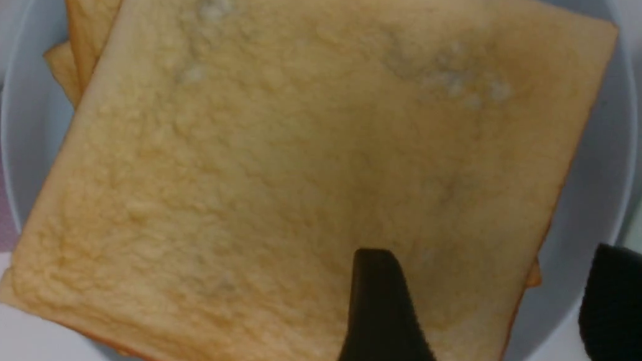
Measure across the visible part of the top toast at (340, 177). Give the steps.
Actual size ≈ 11.7 cm
Endpoints: (89, 86), (537, 249)
Apparent size = √((537 - 89)² + (249 - 86)²) = 477 px
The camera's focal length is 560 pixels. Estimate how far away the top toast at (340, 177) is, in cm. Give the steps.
Distance = focal length · actual size / apparent size = 560 · 11.7 / 477 = 13.7 cm
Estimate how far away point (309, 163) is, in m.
0.139
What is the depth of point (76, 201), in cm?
14.3
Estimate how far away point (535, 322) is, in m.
0.164
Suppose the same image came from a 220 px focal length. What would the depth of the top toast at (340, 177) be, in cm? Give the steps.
Distance = focal length · actual size / apparent size = 220 · 11.7 / 477 = 5.4 cm
